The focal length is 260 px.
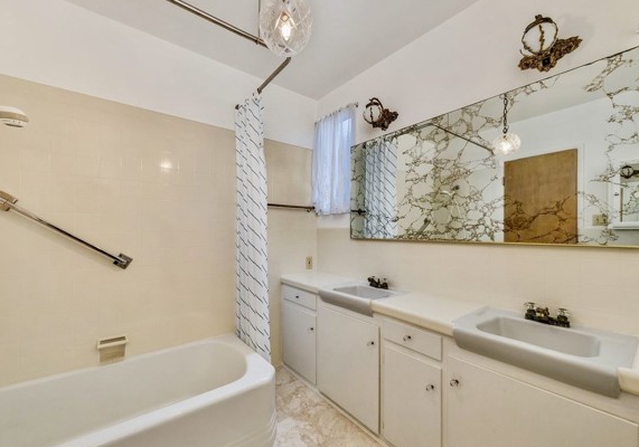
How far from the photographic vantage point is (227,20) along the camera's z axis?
173 centimetres

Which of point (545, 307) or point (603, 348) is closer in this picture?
point (603, 348)

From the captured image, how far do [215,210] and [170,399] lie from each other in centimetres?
138

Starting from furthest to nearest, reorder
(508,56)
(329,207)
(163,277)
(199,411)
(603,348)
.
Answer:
(329,207), (163,277), (508,56), (199,411), (603,348)

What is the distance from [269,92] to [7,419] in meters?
2.77

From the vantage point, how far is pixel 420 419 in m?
1.32

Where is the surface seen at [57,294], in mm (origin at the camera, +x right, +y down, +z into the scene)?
(-1556, 423, 1488)

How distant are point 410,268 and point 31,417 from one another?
2387mm

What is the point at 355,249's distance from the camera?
2.29m

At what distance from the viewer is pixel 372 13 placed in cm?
168

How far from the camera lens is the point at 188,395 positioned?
179cm

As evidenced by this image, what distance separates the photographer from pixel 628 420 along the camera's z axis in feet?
2.65

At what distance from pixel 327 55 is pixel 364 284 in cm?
185

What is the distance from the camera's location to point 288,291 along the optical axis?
2.32 meters

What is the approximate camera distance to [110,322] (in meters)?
1.64

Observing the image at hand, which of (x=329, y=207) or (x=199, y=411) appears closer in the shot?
(x=199, y=411)

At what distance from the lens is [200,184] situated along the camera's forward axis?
6.61ft

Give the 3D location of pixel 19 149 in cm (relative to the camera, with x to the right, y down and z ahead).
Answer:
(-166, -41, 140)

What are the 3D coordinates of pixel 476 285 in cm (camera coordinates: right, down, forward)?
(92, 37, 153)

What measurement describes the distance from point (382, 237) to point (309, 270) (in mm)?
909

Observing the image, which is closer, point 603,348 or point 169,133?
point 603,348

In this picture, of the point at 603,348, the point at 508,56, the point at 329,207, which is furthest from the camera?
the point at 329,207

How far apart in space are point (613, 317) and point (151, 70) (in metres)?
2.96
